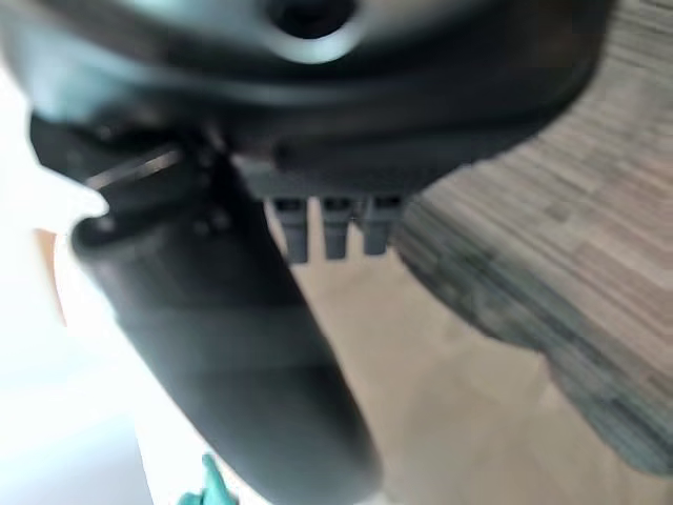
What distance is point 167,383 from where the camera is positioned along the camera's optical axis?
66 mm

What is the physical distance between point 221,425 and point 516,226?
789 millimetres

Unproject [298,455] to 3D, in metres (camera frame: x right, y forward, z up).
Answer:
(-0.009, 0.078, -0.047)

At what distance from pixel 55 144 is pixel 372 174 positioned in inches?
2.11

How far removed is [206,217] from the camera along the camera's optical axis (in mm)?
57

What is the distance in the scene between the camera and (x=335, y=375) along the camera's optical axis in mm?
80

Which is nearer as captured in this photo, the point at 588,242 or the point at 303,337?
the point at 303,337

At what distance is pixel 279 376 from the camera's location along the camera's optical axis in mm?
71

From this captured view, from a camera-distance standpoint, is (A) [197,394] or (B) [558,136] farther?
(B) [558,136]

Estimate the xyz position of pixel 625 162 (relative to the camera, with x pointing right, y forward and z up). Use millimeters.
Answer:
(521, 568, 182)

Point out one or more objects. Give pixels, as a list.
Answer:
- teal cloth [210,485]

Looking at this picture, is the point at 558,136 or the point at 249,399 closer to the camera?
the point at 249,399

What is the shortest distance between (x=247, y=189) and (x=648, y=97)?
755mm

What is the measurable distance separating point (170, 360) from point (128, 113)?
4.5 cm

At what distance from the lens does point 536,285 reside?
0.684m

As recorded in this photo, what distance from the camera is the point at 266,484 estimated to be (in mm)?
81

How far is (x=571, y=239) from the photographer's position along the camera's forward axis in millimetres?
654

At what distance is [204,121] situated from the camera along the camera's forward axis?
1.94 inches
